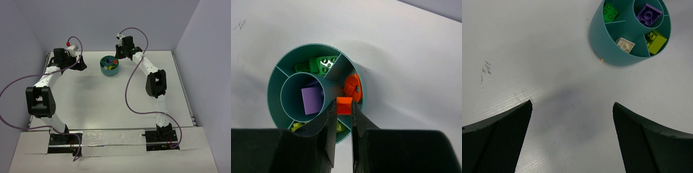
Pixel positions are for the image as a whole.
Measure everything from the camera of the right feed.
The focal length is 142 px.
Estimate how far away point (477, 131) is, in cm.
7.2
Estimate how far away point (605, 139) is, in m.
0.318
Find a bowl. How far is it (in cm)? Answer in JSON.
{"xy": [606, 43], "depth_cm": 25.7}
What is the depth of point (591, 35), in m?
0.295
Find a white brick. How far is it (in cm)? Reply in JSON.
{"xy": [625, 45], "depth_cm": 27.4}
